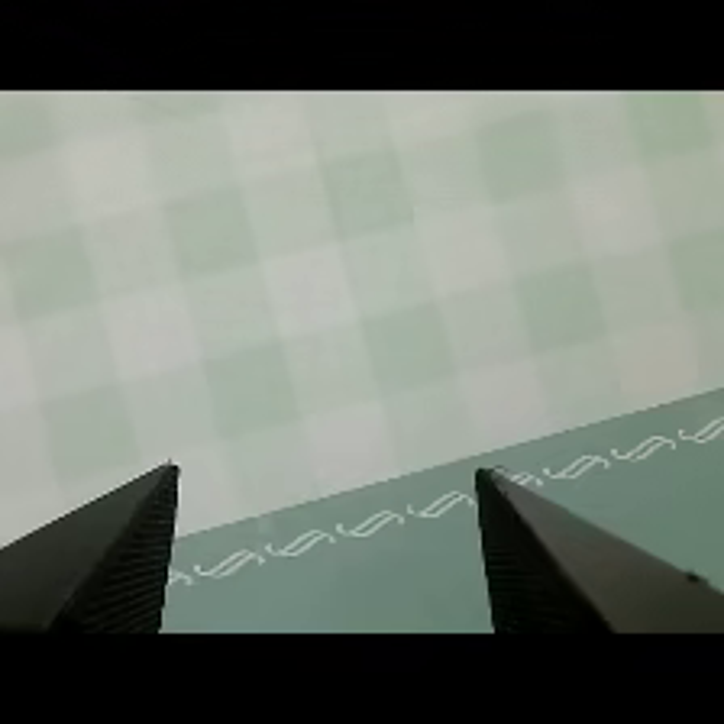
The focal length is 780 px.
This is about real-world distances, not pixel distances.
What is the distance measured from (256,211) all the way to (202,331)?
0.208ft

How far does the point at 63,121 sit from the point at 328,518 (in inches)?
8.97

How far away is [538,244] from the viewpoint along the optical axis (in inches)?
15.00

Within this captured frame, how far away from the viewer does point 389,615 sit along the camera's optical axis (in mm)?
366

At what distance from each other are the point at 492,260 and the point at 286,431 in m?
0.131

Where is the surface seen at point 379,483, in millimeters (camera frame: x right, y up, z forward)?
(20, -52, 369)

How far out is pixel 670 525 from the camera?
1.235 feet

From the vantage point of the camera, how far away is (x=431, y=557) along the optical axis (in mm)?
369

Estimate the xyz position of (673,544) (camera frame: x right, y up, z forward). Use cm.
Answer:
(16.3, -8.3, 37.6)

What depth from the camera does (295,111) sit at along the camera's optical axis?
0.378 metres

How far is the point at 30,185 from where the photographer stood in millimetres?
368

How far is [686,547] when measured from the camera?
376mm

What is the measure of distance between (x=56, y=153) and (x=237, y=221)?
9.2 cm

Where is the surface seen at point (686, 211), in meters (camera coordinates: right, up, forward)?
(0.174, 0.081, 0.387)

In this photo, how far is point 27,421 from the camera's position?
1.187 ft

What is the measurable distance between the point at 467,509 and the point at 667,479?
0.100 m

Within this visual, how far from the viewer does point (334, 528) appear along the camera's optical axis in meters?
0.367

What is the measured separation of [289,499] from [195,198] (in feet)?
0.494
